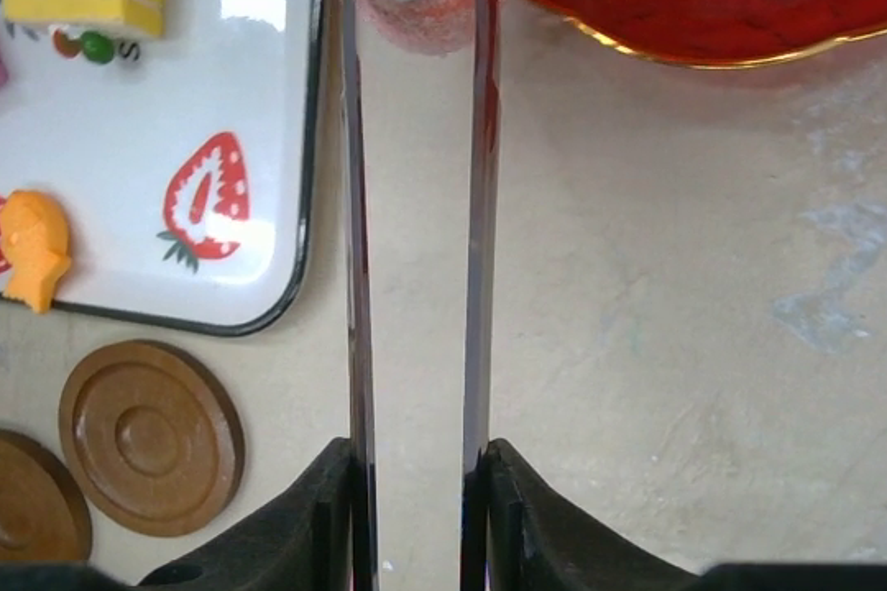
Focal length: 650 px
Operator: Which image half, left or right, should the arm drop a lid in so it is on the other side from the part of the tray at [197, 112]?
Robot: right
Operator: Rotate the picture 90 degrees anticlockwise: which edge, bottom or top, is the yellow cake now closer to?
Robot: bottom
